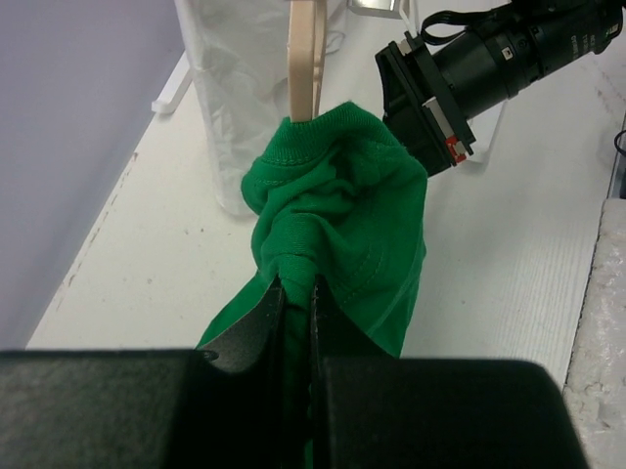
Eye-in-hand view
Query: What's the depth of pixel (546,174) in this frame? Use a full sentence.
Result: The camera sees pixel (546,174) at a depth of 461 mm.
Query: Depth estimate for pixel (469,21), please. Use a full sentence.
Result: The camera is separated from pixel (469,21) by 275 mm.
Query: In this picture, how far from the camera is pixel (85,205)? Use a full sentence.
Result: The distance between the lens and pixel (85,205) is 652 mm.
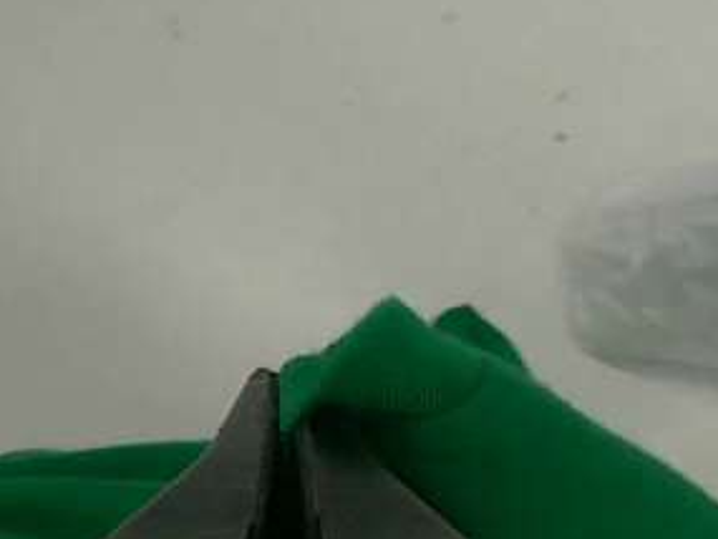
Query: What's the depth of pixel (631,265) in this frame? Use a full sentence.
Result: The camera sees pixel (631,265) at a depth of 460 mm.
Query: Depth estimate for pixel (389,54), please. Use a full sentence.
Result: The camera is separated from pixel (389,54) by 619 mm.
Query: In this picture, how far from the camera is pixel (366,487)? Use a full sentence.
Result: The distance between the lens and pixel (366,487) is 98 mm.
